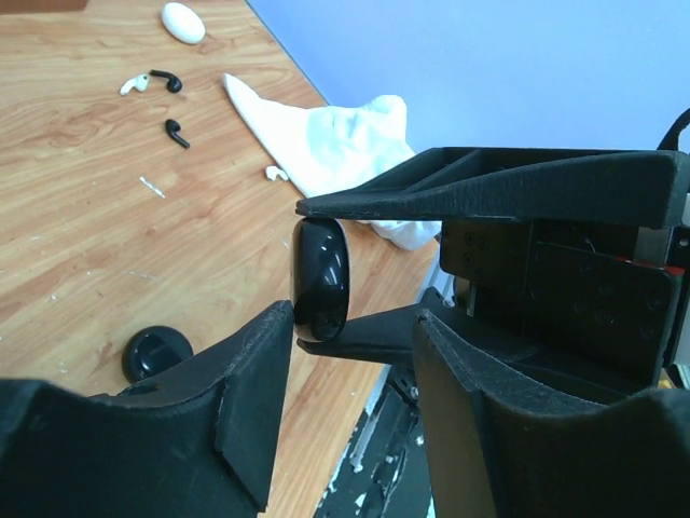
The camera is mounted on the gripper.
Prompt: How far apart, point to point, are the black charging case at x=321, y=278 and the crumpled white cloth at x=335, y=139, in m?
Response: 0.452 meters

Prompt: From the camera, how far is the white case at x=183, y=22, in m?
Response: 0.487 meters

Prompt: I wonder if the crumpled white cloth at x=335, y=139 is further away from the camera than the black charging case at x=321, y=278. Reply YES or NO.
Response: YES

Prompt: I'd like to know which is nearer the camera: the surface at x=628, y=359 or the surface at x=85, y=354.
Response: the surface at x=628, y=359

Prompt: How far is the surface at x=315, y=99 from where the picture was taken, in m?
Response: 0.656 meters

